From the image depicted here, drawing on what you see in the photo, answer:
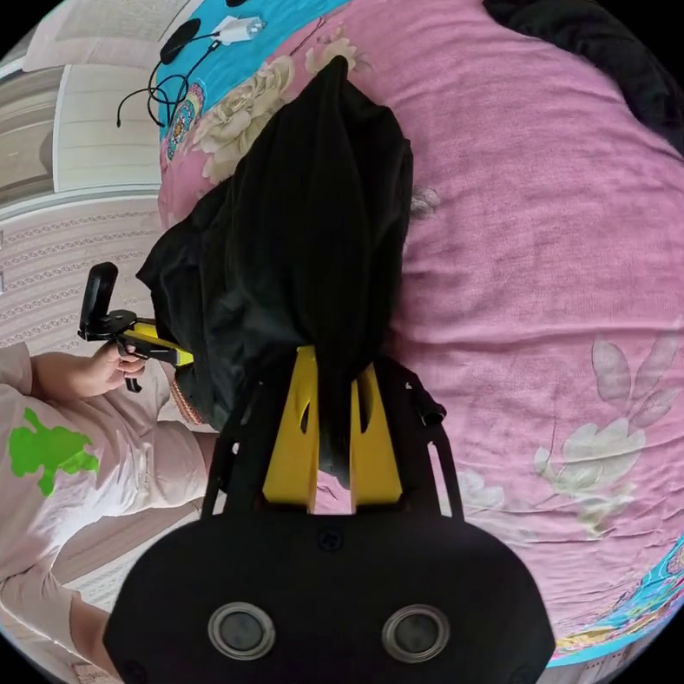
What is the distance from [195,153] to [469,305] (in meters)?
0.439

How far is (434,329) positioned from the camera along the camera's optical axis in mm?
171

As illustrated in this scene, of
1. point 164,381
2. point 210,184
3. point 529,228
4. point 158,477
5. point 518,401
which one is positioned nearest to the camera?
point 529,228

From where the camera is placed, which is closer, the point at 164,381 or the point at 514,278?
the point at 514,278

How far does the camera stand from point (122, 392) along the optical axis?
1.563 feet

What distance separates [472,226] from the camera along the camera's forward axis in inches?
5.29

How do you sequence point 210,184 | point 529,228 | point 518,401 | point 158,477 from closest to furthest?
point 529,228
point 518,401
point 210,184
point 158,477

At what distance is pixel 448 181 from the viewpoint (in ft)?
0.437

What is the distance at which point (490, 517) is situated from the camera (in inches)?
7.03

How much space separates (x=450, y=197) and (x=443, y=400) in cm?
14.9

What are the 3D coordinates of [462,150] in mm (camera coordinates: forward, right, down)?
(120, 80, -126)

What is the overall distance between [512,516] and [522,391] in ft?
0.457

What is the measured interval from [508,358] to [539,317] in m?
0.036

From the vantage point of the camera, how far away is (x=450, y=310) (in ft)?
0.526

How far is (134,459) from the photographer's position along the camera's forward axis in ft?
1.391

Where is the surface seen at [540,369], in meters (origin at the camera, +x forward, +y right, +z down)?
(0.132, 0.134, 0.017)

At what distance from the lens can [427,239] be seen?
0.508 ft

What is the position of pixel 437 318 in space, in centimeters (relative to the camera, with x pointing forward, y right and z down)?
(16.8, 6.9, -1.7)

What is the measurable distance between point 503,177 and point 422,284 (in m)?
0.093

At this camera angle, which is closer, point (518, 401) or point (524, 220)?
point (524, 220)

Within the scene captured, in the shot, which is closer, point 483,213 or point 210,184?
point 483,213

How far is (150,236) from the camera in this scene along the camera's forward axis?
1.323 meters

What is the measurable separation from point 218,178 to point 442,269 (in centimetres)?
30.2
